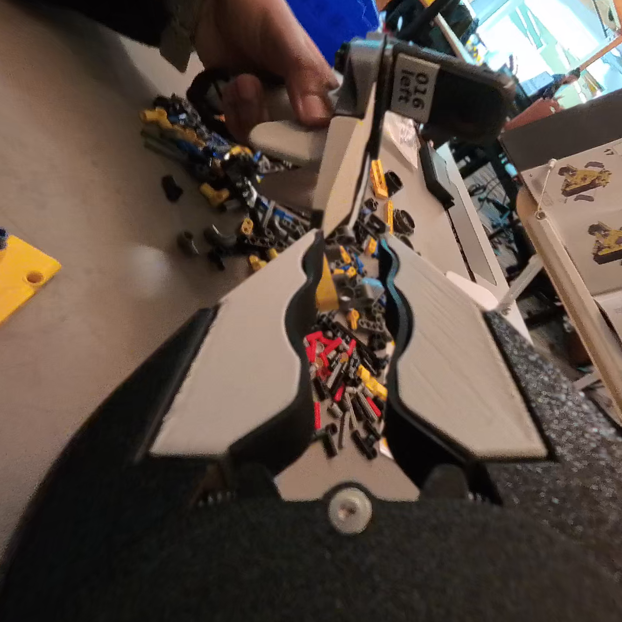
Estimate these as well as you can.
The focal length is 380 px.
Give me the depth of the spot at pixel (389, 134). Use millimetres.
Roughly 546 millimeters.

Hey, which is nearer the camera, the spot at pixel (117, 78) or the grey table at pixel (55, 138)?
The nearer one is the grey table at pixel (55, 138).

Please tell me the depth of the spot at pixel (290, 173) as seen from the camera. Use millimetres.
219 millimeters.

Distance of the spot at pixel (117, 78) relative to the grey table at pixel (55, 138)? Use millimetres.
About 80 millimeters apart.

Does the spot at pixel (194, 315) fall at a range of less than 58 millimeters from the camera? Write 1 for yes and 0 for no.
0

Report the depth difference of the spot at pixel (611, 220) with respect to the spot at pixel (128, 193). Use millimetres.
Estimated 126 millimeters.

